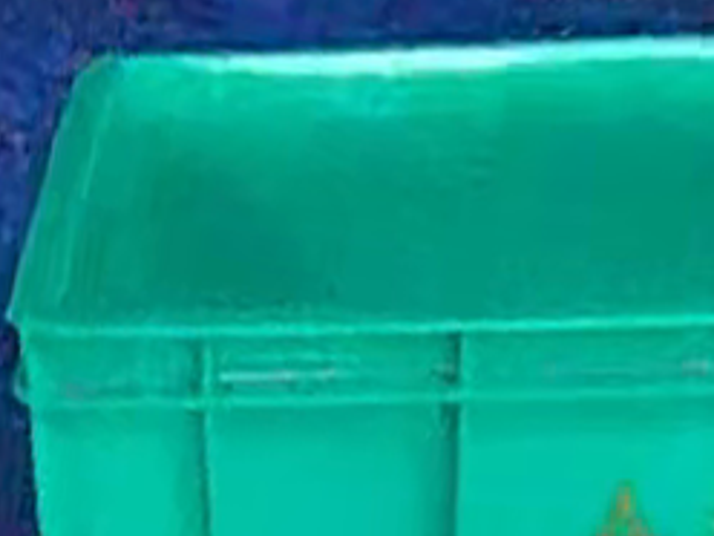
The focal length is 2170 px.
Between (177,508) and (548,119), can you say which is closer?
(177,508)

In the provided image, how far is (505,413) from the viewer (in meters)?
0.584

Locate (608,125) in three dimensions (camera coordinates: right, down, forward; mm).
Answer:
(99, -57, 883)

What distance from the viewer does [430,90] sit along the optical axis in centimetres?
85.1

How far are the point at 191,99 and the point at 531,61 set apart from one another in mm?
135

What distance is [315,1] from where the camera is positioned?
1790 millimetres

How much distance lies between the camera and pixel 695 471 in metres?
0.589

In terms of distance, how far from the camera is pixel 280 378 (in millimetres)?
575

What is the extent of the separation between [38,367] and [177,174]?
36.8cm

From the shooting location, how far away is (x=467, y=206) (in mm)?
915

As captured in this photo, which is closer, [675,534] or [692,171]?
[675,534]

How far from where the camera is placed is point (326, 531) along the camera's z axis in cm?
60.9

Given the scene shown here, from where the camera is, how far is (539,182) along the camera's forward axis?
91.3 centimetres

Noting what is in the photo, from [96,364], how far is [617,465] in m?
0.141

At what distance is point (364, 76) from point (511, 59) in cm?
5.7

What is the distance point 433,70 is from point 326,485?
298 mm

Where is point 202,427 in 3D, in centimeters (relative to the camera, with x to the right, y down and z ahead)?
(-4.1, 4.2, 57.4)

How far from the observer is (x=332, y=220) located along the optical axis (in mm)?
923

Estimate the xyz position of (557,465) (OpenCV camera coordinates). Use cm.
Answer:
(5.3, 5.3, 59.4)

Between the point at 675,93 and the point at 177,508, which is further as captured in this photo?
the point at 675,93

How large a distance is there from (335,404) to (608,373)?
2.82 inches
